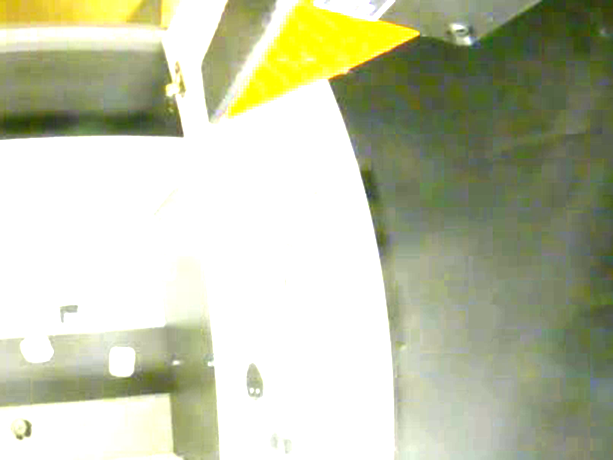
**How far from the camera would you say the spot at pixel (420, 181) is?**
1087 mm

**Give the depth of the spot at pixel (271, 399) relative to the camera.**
380 mm

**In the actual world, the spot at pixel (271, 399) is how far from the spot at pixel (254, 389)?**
33 mm

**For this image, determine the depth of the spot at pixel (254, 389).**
408 mm

